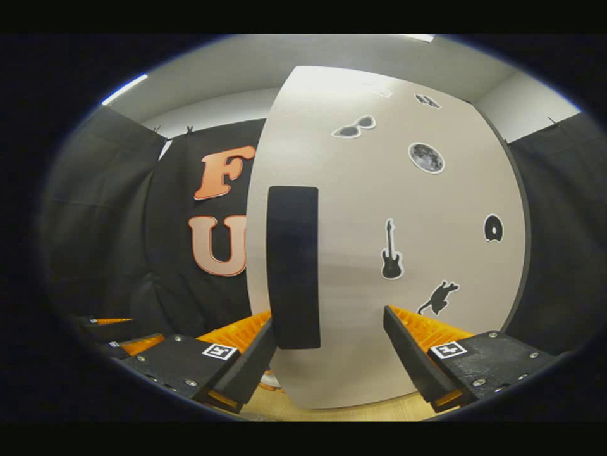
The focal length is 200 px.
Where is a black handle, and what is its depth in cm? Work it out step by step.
Position in the image: (293, 266)
Edge pixels: (266, 268), (317, 267)
Size in the image = sqrt((317 - 266)^2 + (268 - 267)^2) = 51 px
Real size: about 3.2 cm
Distance = focal length * real size / size in the image = 200 * 3.2 / 51 = 12.5 cm
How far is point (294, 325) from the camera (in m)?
0.118
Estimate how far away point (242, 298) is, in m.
0.670
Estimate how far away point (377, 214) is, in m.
0.167
